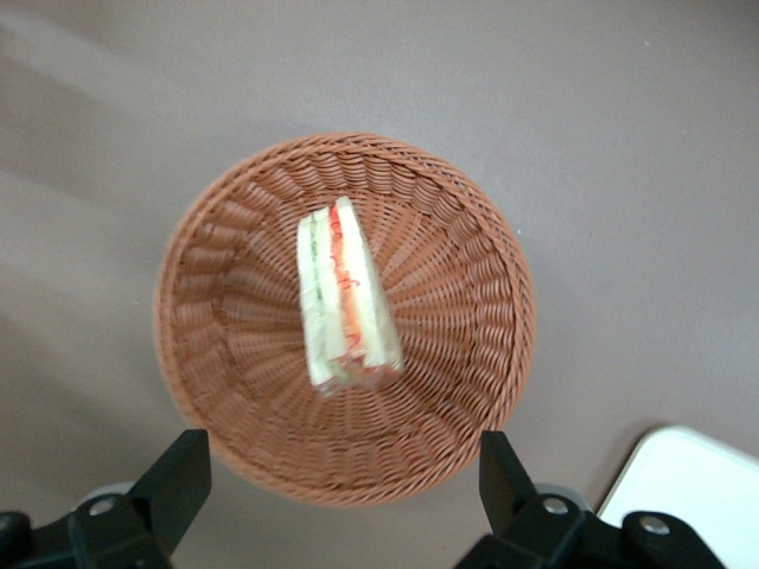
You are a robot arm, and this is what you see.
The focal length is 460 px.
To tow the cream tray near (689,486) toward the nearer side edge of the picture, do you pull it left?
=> No.
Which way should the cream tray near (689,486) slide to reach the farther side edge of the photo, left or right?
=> Left.
